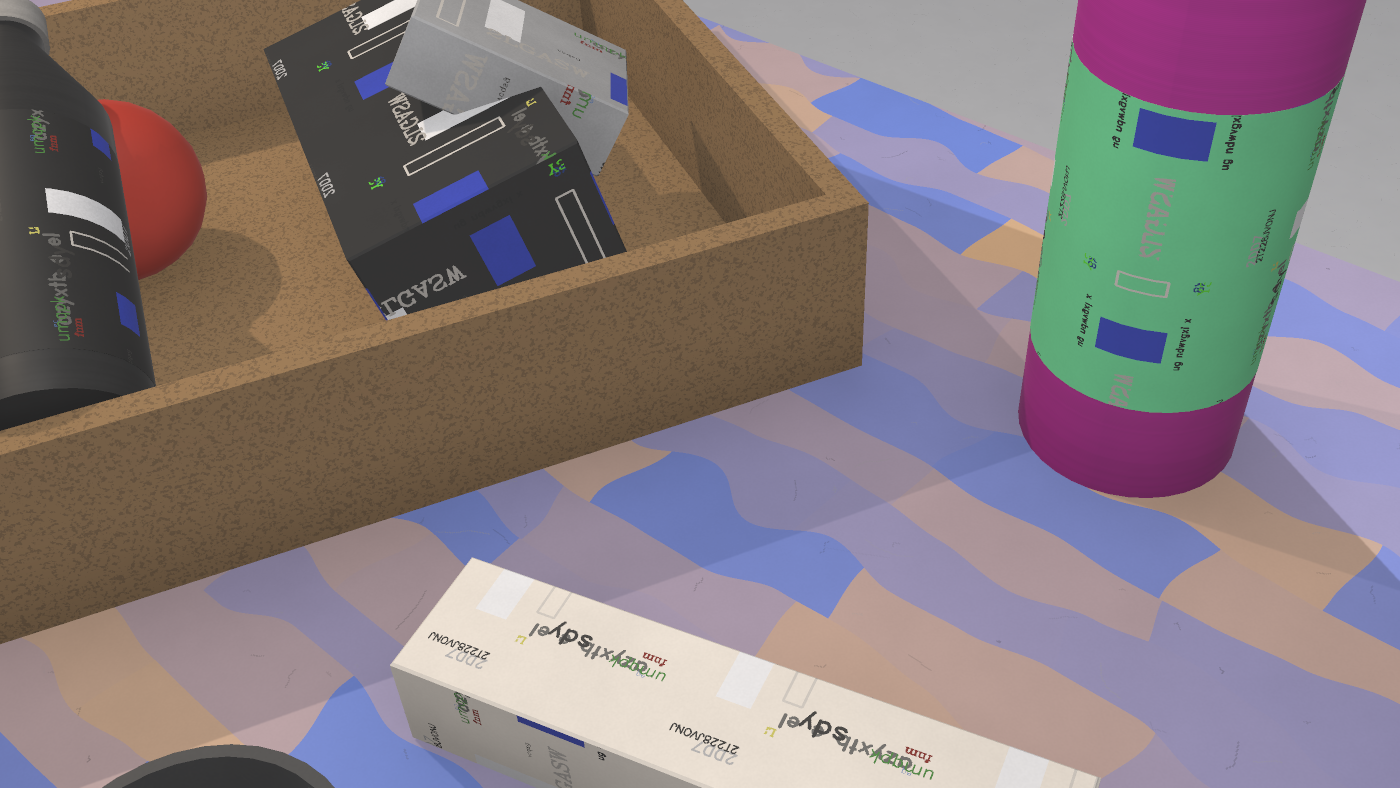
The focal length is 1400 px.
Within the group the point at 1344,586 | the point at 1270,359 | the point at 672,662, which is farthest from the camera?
the point at 1270,359

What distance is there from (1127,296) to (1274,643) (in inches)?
4.59

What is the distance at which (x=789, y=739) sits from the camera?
1.218 feet

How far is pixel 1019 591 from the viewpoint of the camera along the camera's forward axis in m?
0.451

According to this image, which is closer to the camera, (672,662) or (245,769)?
(245,769)

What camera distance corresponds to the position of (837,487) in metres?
0.489

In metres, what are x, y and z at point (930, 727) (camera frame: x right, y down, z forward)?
(0.061, 0.089, 0.372)

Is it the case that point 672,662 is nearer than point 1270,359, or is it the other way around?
point 672,662

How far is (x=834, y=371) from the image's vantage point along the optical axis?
1.744ft

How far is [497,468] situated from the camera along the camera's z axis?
0.494 m

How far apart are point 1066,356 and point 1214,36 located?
0.125m

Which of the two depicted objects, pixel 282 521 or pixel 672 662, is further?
pixel 282 521

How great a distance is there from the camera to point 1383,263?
5.624 feet

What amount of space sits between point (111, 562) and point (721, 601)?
0.647ft

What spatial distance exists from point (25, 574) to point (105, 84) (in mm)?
294

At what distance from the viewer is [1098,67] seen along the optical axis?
1.291 ft

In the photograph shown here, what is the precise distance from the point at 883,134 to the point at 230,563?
0.353 meters

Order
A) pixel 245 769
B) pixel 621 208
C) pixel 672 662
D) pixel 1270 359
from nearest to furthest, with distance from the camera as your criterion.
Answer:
1. pixel 245 769
2. pixel 672 662
3. pixel 1270 359
4. pixel 621 208

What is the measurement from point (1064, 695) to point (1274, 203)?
0.513 feet

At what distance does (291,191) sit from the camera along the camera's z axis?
63.7 cm

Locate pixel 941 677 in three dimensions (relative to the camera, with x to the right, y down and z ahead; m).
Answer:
(0.074, 0.087, 0.428)

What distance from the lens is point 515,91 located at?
20.69 inches

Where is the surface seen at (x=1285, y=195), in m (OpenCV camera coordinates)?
(0.168, -0.057, 0.401)
